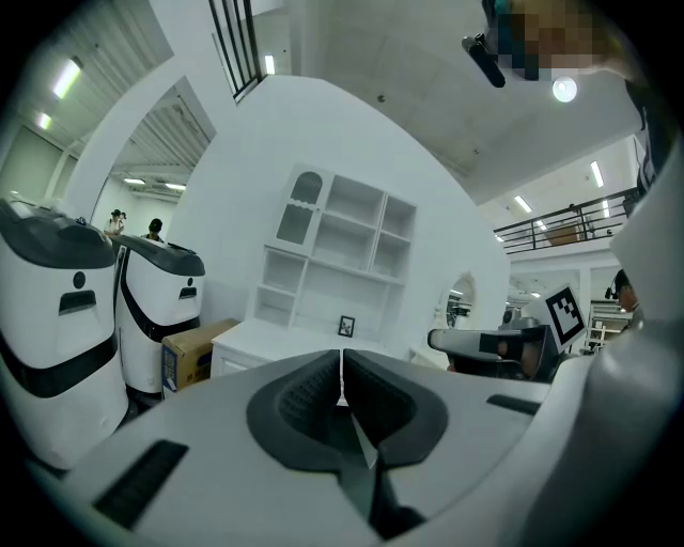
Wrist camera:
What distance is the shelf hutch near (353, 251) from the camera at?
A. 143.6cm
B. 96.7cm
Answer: A
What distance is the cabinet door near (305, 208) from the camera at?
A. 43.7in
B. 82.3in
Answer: A
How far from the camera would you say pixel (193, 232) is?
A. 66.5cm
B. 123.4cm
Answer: B
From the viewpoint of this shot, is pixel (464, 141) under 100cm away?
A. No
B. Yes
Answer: A
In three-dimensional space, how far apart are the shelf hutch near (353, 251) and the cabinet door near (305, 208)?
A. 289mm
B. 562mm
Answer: B
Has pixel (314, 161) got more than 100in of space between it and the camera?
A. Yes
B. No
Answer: B
